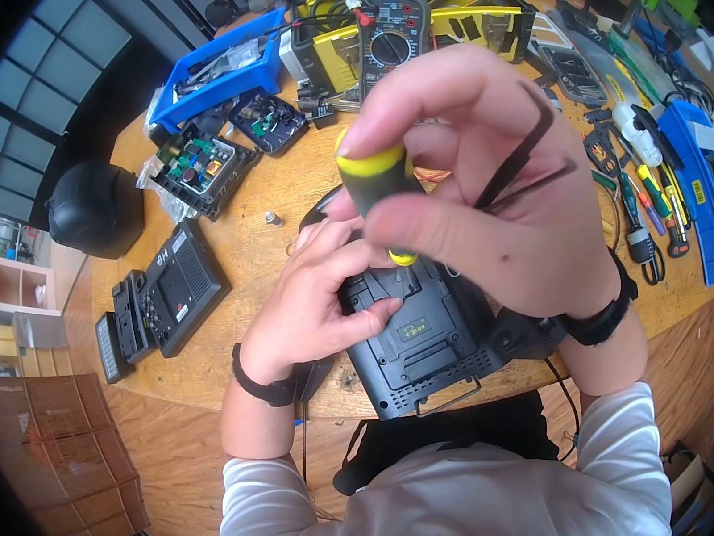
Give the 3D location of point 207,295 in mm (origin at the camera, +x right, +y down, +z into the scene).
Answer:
(-209, 39, 342)

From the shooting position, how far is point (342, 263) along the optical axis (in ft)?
0.65

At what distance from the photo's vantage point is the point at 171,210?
15.50 inches

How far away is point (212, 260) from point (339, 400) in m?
0.26

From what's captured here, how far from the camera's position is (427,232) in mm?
84

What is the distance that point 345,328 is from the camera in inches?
7.89

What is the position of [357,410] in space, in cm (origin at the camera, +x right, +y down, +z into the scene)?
(-0.1, 17.7, 30.9)

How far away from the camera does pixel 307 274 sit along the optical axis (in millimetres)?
199

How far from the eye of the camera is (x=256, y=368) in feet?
0.73

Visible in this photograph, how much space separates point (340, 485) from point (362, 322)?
1.381ft

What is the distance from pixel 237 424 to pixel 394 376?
190mm

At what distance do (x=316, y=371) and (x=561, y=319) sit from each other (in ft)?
0.78

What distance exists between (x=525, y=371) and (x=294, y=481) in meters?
0.31

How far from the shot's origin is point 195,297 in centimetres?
34.7

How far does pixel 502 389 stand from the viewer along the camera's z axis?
27.0 cm

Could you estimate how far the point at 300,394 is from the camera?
29.1 cm

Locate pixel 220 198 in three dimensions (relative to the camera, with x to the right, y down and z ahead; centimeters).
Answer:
(-20.2, -10.1, 36.2)
